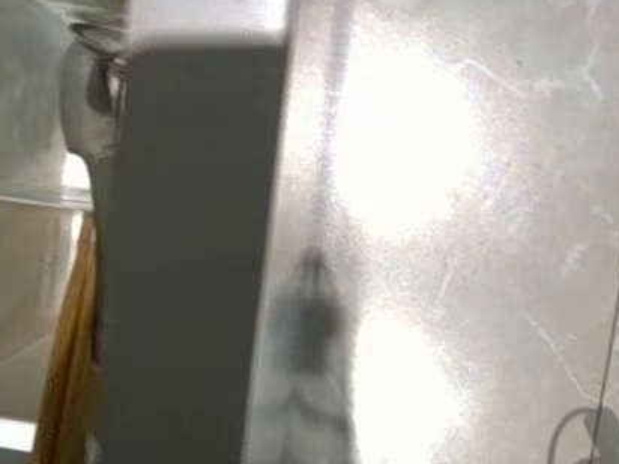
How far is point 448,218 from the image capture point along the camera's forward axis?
2.811ft

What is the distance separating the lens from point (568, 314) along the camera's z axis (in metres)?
0.87

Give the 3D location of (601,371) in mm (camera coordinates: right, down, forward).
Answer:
(257, 125, 875)

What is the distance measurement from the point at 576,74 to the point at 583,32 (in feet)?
0.11

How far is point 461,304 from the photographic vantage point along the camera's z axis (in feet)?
2.84

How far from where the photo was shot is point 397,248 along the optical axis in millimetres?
861

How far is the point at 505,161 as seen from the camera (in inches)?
33.48

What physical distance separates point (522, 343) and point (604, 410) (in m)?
0.10

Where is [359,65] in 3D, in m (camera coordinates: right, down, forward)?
(0.039, -0.138, 0.843)

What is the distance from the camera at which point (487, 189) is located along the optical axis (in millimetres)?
853

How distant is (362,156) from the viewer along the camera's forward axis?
85.1 centimetres

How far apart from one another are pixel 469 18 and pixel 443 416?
34.2cm

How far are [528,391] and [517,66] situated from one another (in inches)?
11.02

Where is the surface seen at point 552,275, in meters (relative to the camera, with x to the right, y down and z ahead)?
(0.208, 0.039, 0.863)

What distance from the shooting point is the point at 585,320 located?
869mm

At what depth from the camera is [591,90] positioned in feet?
2.76
